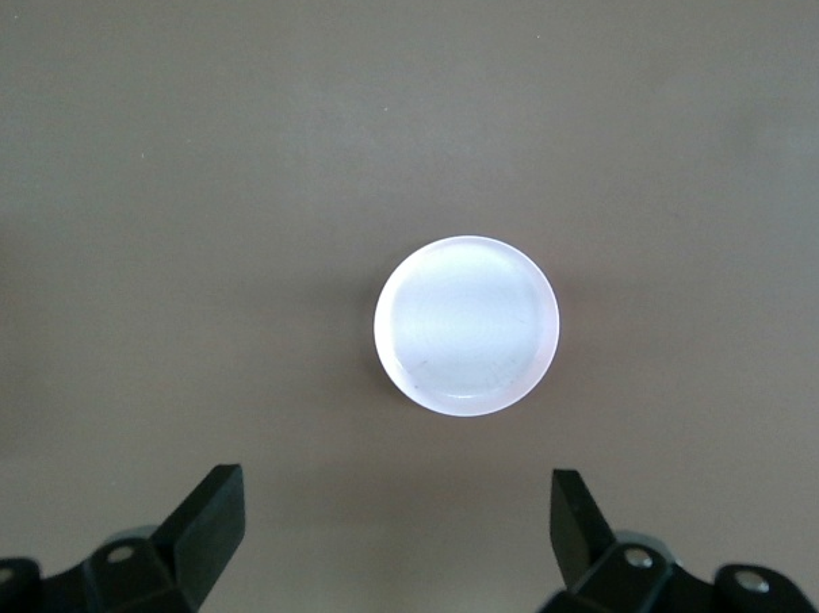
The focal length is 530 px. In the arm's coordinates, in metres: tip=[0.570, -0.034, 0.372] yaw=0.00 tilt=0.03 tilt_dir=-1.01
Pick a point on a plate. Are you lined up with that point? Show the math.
Plate: pixel (467, 314)
Spot straight below the gripper: (417, 299)
Error right in the image ~ 0.051 m
Error up in the image ~ -0.017 m
Image right, in the arm's axes = (cos(yaw), sin(yaw)) = (cos(0.00), sin(0.00)) = (1.000, 0.000)
Image up, in the arm's axes = (-sin(yaw), cos(yaw)) = (0.000, 1.000)
Move = error right * image right + error up * image up = 0.051 * (1.000, 0.000) + (-0.017) * (0.000, 1.000) = (0.051, -0.017) m
Goal = tip + move = (0.570, -0.034) + (0.051, -0.017) = (0.621, -0.051) m
Length of the move = sqrt(0.051**2 + (-0.017)**2) = 0.054 m
Lined up (within 0.02 m)? 0.054 >= 0.02, so no
